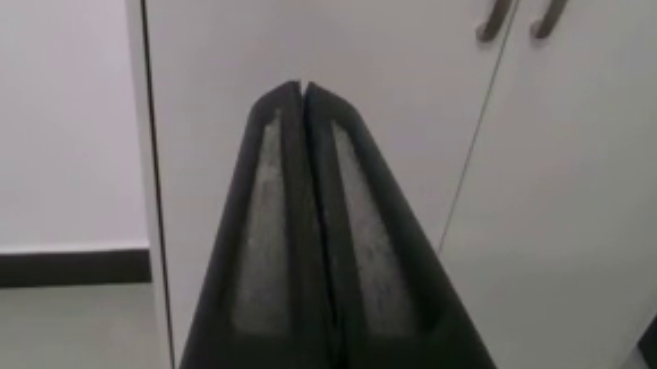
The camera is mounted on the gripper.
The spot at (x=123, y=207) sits 88 centimetres from the camera.
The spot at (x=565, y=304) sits 71 centimetres from the camera.
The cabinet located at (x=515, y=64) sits 50 centimetres from the camera.
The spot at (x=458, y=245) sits 63 centimetres from the camera.
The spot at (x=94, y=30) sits 70 centimetres from the camera.
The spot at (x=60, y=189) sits 84 centimetres from the camera.
